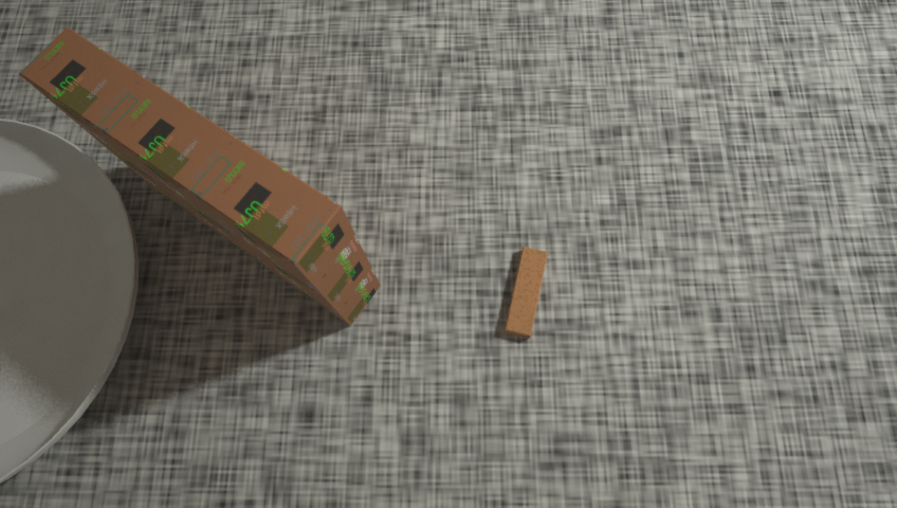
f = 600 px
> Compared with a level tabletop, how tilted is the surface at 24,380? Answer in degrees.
0 deg.
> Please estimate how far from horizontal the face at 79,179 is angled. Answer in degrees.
28 deg.
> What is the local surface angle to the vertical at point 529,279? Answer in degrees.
90 deg.
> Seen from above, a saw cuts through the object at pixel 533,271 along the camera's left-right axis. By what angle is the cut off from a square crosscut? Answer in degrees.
17 deg.
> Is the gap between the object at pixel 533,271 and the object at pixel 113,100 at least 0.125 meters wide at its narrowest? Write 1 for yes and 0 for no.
0
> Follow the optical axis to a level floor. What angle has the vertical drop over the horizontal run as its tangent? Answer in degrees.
72 deg.
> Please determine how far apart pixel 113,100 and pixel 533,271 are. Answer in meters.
0.261 meters.
